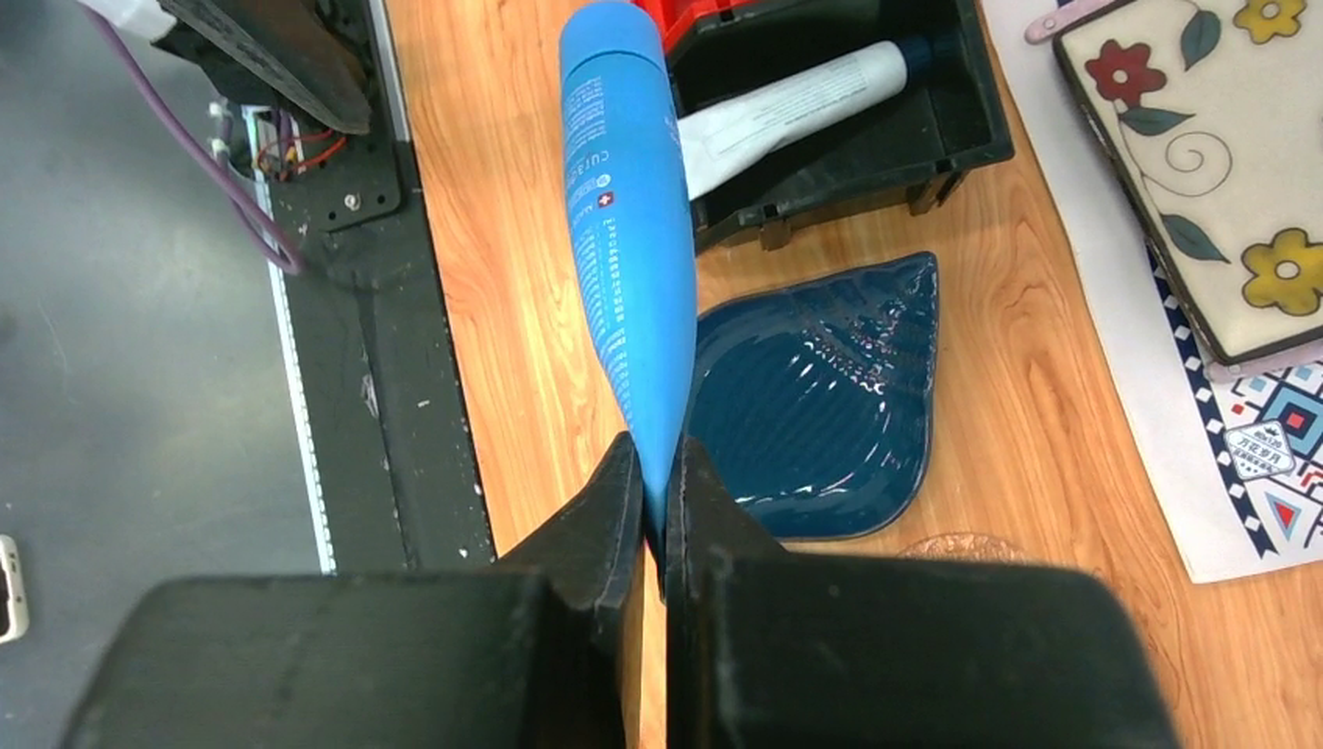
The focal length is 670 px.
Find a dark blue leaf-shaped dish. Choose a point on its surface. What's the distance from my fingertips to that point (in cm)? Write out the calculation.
Where the fingertips would meet: at (627, 452), depth ≈ 14.9 cm
Dark blue leaf-shaped dish: at (810, 406), depth ≈ 39.8 cm
Ahead = object depth - fingertip depth = 39.8 - 14.9 = 24.9 cm
Right of the fingertips ≈ 9.8 cm
Down from the fingertips ≈ 0.3 cm
Straight-line distance = √(ahead² + right² + down²) = √(24.9² + 9.8² + 0.3²) = 26.8 cm
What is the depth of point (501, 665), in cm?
3.2
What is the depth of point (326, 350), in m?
0.480
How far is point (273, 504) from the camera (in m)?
0.481
